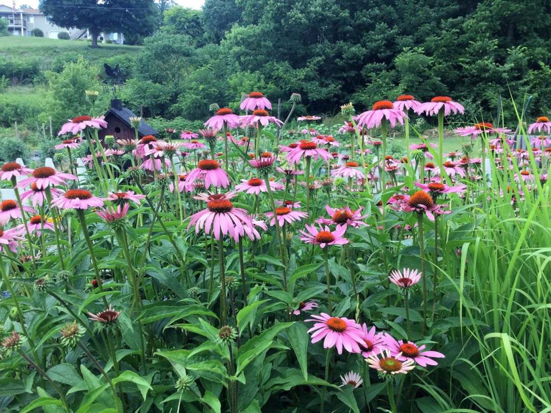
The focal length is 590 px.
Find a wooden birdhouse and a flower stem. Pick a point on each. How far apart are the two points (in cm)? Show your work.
Wooden birdhouse: pixel (123, 123), depth ≈ 218.8 cm
Flower stem: pixel (422, 269), depth ≈ 92.6 cm
Gap across the image ≈ 89.8 cm
Depth gap = 218.8 - 92.6 = 126.2 cm
Straight-line distance = √(gap across the image² + depth gap²) = √(89.8² + 126.2²) = 154.9 cm
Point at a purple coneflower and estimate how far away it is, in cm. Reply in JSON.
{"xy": [46, 178], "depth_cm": 101.5}
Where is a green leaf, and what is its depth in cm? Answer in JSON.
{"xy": [296, 381], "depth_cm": 86.6}
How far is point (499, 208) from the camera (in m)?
1.07
